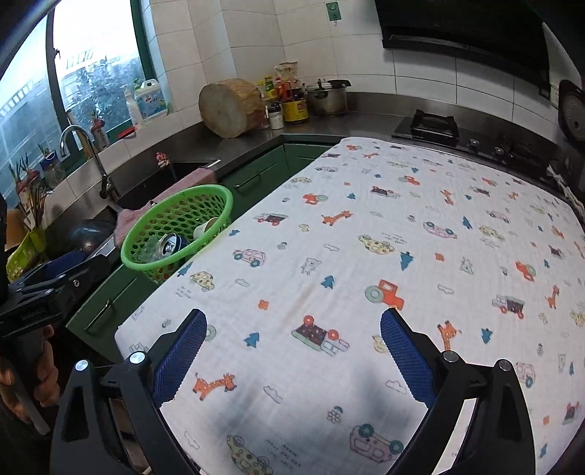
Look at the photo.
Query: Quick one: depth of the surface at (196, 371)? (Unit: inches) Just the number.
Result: 7.7
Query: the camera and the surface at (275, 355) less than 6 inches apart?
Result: no
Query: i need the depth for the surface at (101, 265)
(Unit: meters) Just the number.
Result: 0.134
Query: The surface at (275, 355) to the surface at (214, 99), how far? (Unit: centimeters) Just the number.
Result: 107.7
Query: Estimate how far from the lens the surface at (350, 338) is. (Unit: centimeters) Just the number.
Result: 20.1
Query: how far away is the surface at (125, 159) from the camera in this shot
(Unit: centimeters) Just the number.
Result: 76.8
